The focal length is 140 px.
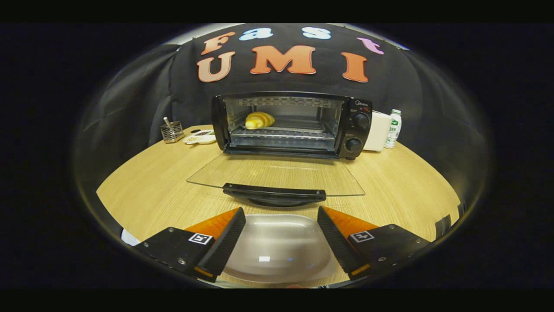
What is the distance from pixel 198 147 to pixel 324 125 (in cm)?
43.4

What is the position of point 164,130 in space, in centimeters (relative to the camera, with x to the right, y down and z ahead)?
(-53.7, -14.9, 45.4)

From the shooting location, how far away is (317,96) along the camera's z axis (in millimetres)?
264

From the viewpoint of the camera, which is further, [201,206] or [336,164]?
[336,164]

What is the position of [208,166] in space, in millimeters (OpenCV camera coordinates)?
(-185, 22, 323)

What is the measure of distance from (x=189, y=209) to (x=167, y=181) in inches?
5.64

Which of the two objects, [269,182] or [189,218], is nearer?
[189,218]

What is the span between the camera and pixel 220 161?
345 millimetres

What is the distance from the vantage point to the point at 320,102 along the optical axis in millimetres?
287

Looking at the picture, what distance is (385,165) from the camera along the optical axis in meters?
0.32

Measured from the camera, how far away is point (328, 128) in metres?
0.36

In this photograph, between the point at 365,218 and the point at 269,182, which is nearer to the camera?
the point at 365,218

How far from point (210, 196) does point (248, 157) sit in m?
0.17

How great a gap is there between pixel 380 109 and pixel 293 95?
836 millimetres

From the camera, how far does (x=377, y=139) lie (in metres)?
0.37

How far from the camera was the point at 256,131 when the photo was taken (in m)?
0.35

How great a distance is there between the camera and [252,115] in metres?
0.34
